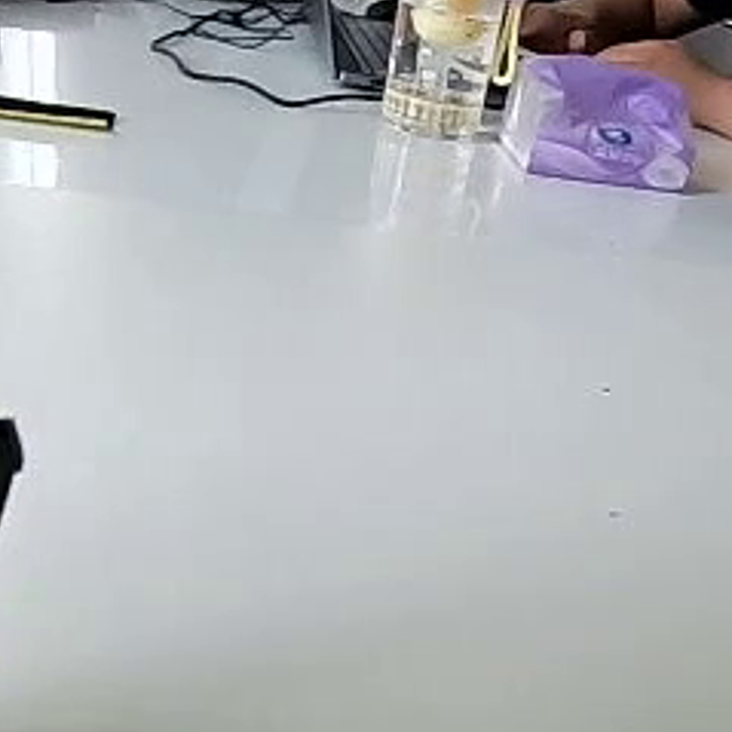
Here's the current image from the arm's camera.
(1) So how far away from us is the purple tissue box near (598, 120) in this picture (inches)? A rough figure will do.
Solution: The camera is 25 inches from the purple tissue box near (598, 120).
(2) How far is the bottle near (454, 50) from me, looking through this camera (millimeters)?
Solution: The bottle near (454, 50) sits about 652 millimeters away.
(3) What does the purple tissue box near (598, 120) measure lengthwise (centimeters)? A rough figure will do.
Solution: It's 13 centimeters long.
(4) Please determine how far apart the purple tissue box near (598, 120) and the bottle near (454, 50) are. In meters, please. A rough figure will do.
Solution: Around 0.11 meters, point to point.
